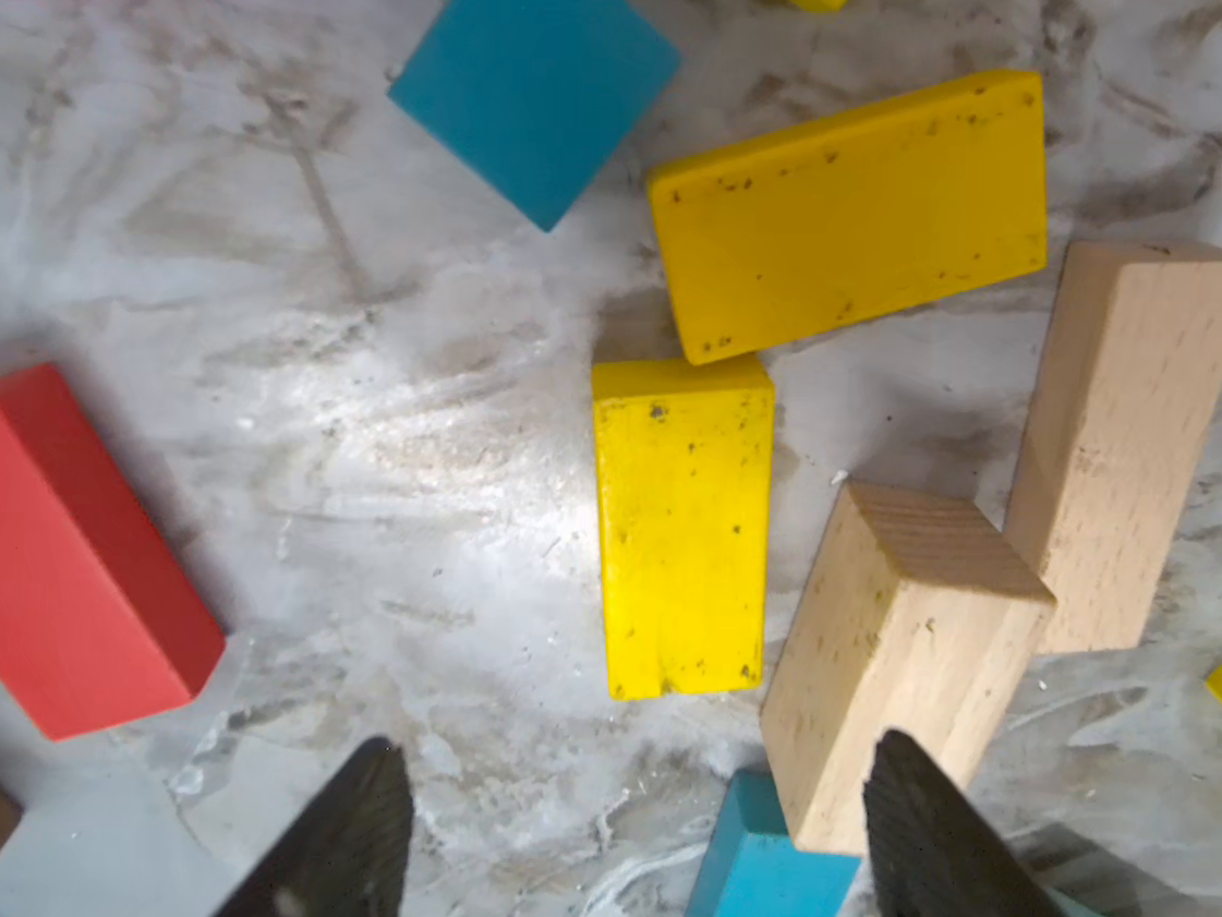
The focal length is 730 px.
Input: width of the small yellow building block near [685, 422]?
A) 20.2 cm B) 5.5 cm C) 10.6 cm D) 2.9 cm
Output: D) 2.9 cm
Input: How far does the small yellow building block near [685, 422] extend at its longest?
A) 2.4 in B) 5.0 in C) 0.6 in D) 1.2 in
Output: A) 2.4 in
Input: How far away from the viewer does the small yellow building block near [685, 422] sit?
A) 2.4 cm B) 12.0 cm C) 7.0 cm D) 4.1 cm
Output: B) 12.0 cm
